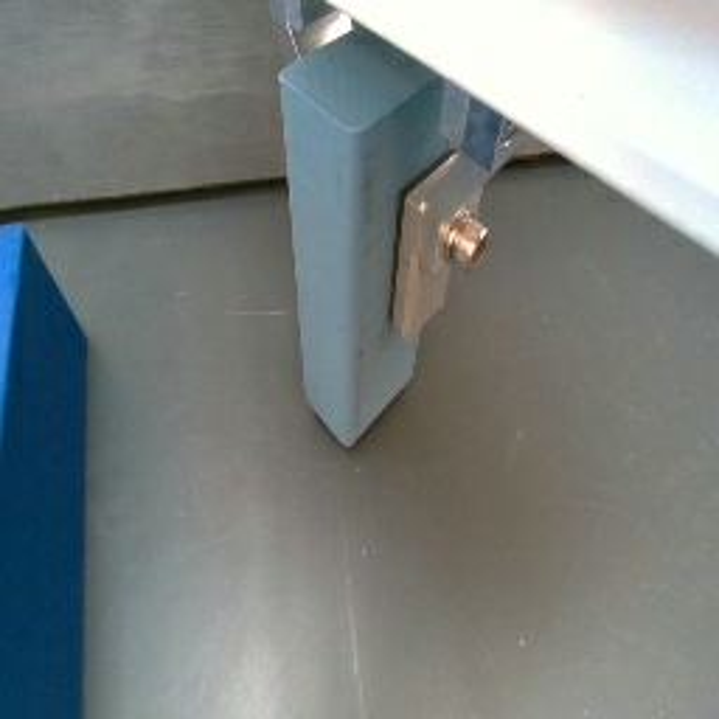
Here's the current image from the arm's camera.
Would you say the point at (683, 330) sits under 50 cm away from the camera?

Yes.

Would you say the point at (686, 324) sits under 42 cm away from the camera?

Yes.

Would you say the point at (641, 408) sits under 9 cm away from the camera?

No.

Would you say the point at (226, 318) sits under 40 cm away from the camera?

Yes.

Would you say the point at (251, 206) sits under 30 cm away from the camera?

Yes.

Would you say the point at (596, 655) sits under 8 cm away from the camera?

No.

